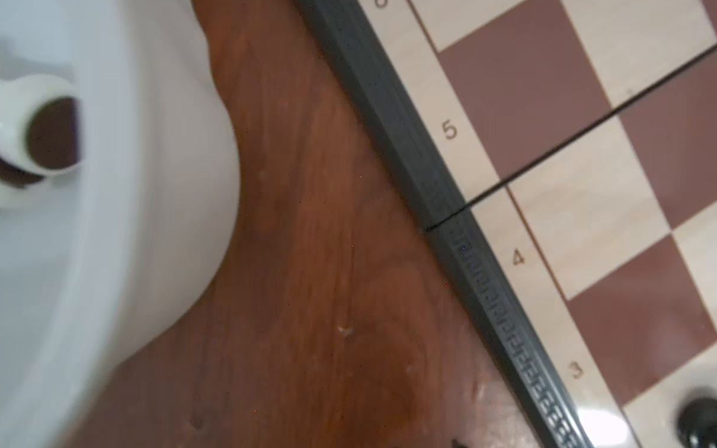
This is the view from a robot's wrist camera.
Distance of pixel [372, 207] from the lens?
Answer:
~109 mm.
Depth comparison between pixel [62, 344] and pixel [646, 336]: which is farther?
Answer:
Pixel [646, 336].
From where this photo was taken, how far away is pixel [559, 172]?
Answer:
~91 mm.
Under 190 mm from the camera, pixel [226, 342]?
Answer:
Yes.
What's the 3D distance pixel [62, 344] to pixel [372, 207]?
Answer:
~73 mm.
